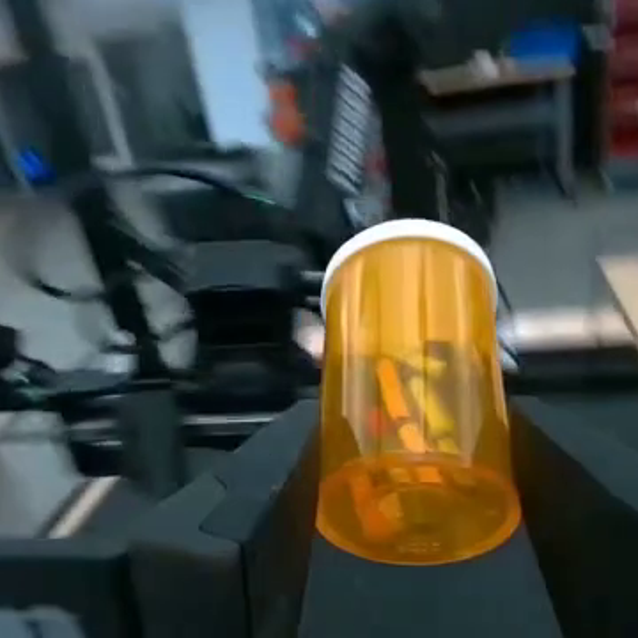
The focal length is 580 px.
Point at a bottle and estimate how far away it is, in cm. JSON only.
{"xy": [419, 502], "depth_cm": 9.7}
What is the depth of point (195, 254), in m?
0.29
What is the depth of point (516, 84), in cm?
388.2
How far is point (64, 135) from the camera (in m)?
0.59
